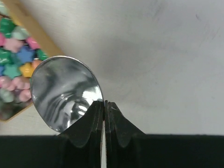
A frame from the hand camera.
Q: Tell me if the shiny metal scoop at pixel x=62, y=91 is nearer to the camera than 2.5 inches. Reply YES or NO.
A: NO
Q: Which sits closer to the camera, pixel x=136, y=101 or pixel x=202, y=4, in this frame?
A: pixel x=202, y=4
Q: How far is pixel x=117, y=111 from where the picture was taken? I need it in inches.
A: 4.5
